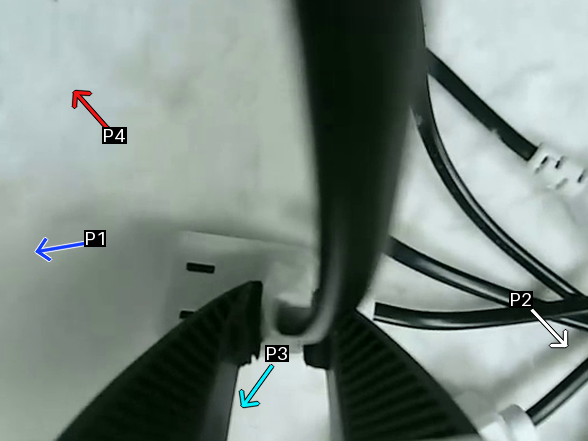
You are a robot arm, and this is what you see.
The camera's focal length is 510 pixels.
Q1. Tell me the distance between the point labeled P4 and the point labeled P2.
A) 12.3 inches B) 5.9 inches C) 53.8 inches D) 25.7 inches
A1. B

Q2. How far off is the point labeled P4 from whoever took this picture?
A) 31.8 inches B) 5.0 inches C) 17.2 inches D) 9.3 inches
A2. B

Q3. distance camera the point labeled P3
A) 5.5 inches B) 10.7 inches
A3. A

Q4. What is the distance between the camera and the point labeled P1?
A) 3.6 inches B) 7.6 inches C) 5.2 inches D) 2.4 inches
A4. C

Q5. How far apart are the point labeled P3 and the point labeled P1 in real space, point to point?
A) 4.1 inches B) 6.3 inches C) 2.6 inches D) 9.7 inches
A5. C

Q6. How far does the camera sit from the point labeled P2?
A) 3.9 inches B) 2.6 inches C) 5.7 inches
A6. C

